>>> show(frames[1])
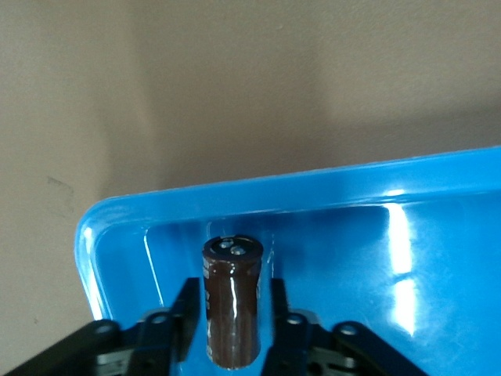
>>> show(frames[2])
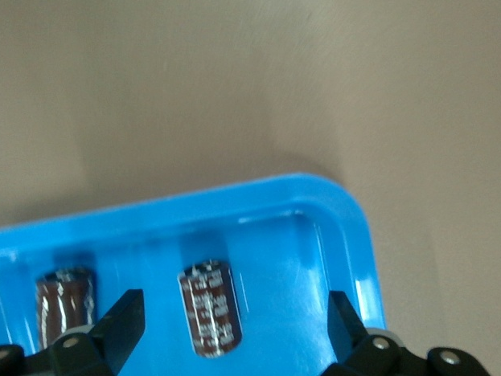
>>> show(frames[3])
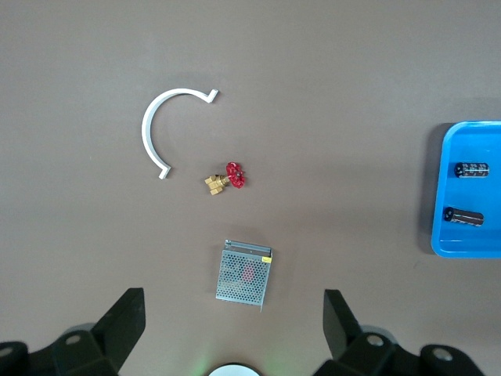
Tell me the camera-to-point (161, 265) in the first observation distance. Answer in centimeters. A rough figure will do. 18 cm from the camera.
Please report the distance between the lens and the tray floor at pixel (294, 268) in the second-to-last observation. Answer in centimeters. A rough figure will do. It's roughly 19 cm from the lens.
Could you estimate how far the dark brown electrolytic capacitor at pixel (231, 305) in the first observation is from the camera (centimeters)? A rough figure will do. Close to 14 cm.
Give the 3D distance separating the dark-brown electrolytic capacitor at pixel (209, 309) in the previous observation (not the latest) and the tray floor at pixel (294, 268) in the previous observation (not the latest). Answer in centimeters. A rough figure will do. About 6 cm apart.
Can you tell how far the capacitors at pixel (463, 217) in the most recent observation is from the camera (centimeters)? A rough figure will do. The camera is 58 cm from the capacitors at pixel (463, 217) in the most recent observation.
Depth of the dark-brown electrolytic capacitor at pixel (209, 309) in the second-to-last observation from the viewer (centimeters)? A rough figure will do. 16 cm from the camera.
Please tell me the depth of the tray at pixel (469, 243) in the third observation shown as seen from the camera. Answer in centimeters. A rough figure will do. 61 cm or so.
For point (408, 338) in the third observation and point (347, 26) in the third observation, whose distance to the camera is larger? Farther: point (408, 338) in the third observation
